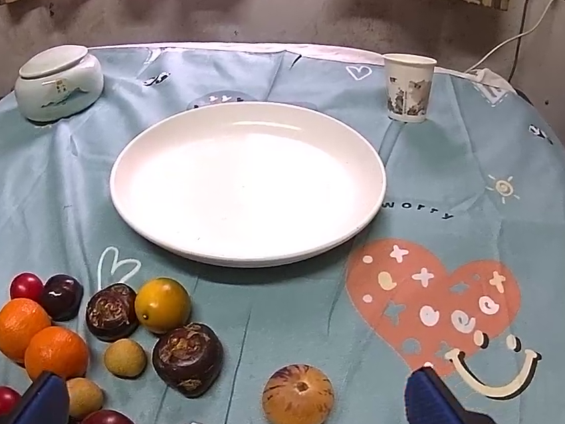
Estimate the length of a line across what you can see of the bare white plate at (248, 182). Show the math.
Actual span ≈ 24.7 cm
Edge pixels: (110, 184), (386, 184)
Span in the image = 386 − 110 = 276 px
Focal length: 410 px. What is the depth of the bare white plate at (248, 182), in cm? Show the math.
Distance from the camera = focal length × actual span / span in the image = 410 × 24.7 / 276 = 36.7 cm
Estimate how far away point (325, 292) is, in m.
0.300
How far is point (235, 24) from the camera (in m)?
1.064
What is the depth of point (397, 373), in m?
0.253
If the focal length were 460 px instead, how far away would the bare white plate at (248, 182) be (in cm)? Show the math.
Distance from the camera = focal length × actual span / span in the image = 460 × 24.7 / 276 = 41.2 cm
